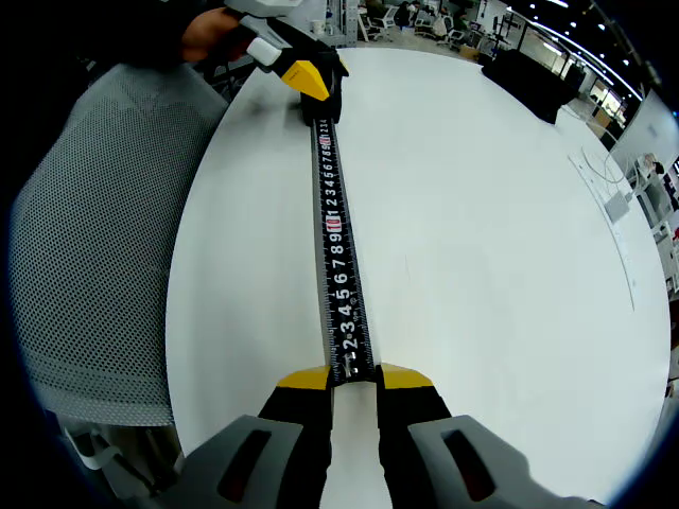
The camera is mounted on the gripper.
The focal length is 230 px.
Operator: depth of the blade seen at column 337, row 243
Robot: 14.8 centimeters
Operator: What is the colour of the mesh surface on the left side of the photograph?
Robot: Grey
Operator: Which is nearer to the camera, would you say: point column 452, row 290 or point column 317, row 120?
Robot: point column 452, row 290
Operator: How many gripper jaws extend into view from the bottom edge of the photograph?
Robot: Two
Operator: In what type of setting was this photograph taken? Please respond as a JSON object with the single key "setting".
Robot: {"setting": "office"}
